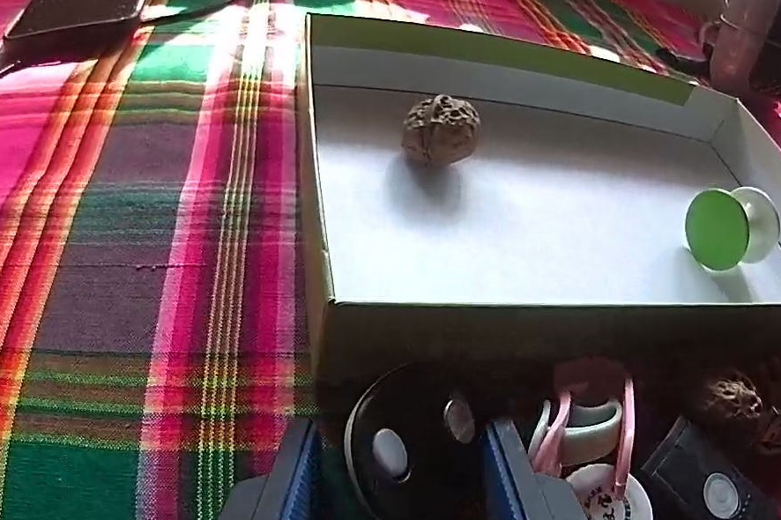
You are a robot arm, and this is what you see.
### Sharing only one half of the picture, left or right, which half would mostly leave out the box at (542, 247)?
left

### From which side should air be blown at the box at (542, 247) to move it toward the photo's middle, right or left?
right

